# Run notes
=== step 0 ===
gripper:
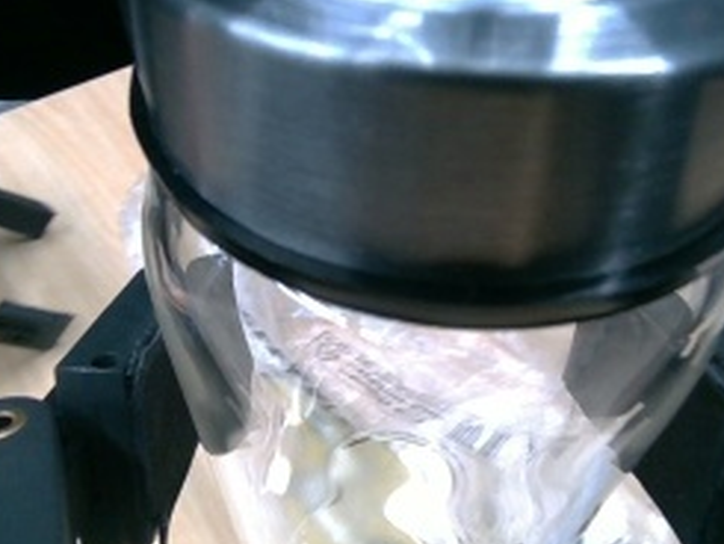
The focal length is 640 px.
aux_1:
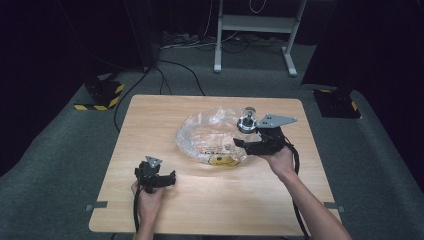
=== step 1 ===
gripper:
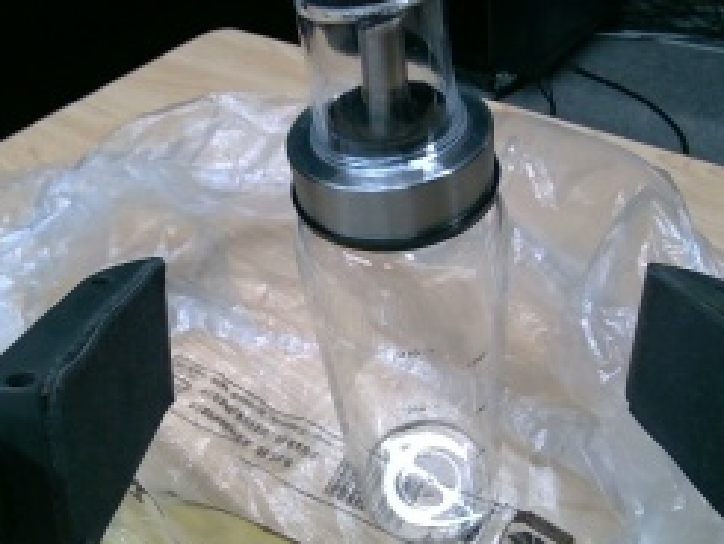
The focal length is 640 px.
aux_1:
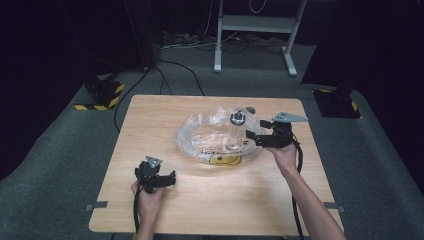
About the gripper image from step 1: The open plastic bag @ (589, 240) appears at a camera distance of 23 centimeters.
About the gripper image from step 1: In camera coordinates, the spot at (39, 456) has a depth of 6 centimeters.
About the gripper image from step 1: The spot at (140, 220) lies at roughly 34 centimeters from the camera.
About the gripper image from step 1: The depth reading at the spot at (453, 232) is 15 centimeters.
